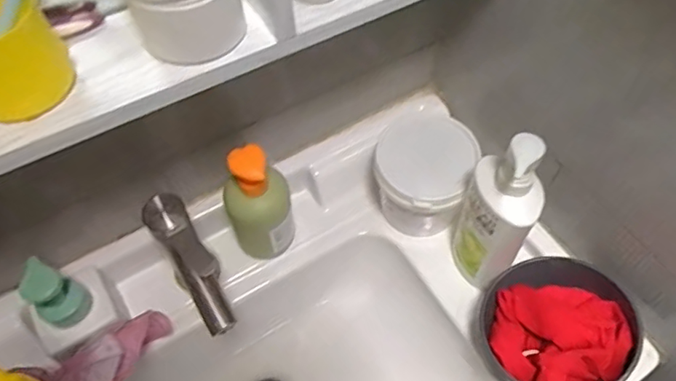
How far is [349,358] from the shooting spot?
79.4cm

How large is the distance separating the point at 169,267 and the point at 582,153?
52.5 cm

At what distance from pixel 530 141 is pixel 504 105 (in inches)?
8.07

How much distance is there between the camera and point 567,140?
599 millimetres

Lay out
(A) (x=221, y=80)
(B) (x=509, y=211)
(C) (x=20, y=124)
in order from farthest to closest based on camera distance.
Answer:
(B) (x=509, y=211), (A) (x=221, y=80), (C) (x=20, y=124)

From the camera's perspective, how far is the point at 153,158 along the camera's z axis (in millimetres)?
608

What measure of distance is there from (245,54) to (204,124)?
0.654 ft

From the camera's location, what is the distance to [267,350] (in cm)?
79.3

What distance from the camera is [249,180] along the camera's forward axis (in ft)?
1.888

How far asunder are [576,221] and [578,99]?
155 mm

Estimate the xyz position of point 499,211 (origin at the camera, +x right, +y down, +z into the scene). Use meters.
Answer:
(0.164, 0.021, 0.541)

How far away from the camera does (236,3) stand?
403 mm

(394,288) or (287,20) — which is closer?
(287,20)

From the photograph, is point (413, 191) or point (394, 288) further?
point (394, 288)

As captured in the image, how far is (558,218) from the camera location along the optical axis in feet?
2.155

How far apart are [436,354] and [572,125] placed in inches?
14.68

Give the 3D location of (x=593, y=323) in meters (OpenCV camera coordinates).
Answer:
(0.279, 0.145, 0.582)

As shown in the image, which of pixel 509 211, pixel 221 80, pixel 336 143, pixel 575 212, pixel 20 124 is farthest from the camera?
pixel 336 143

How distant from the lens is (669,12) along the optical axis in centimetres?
40.7

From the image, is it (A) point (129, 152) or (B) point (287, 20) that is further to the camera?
(A) point (129, 152)

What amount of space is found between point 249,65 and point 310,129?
0.297 metres

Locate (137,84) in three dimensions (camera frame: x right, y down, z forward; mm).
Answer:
(-146, -79, 409)

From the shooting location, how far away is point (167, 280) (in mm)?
731
